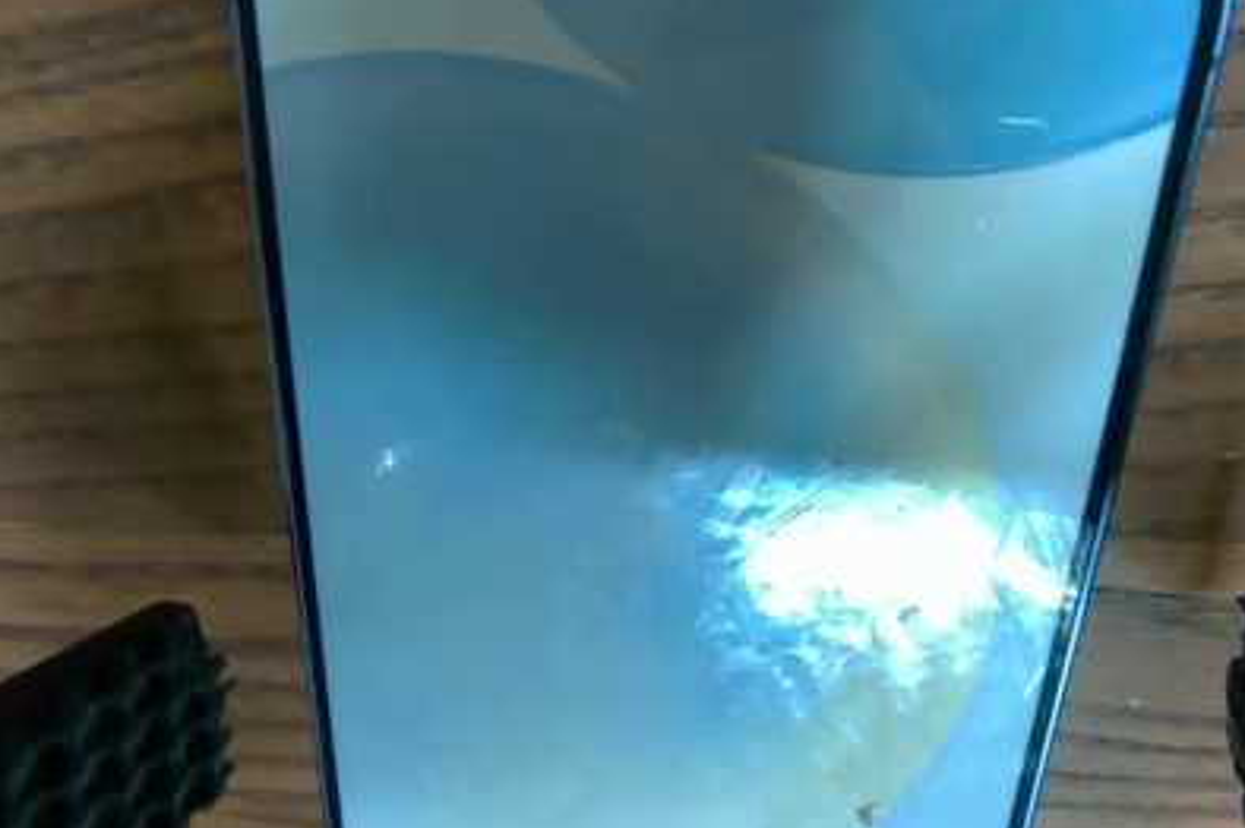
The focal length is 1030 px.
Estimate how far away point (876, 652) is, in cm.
9.8
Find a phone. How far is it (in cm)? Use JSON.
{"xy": [728, 121], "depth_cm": 7.9}
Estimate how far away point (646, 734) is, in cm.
10.4
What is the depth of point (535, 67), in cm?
7.9
